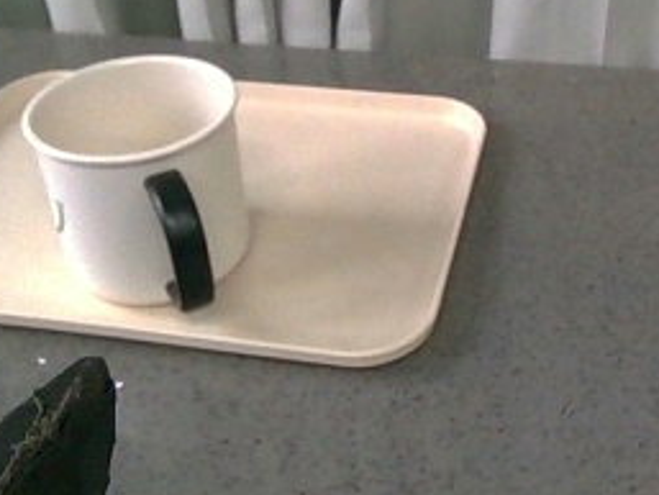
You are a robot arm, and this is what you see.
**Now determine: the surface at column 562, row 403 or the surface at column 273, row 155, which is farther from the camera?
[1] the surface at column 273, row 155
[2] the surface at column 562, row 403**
1

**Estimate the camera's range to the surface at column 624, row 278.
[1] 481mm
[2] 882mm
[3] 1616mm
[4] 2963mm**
1

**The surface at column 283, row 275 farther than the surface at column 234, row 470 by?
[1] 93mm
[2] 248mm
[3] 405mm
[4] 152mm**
1

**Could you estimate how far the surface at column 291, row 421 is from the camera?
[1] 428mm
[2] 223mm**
1

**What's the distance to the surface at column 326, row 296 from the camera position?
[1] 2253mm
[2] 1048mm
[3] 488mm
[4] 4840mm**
3

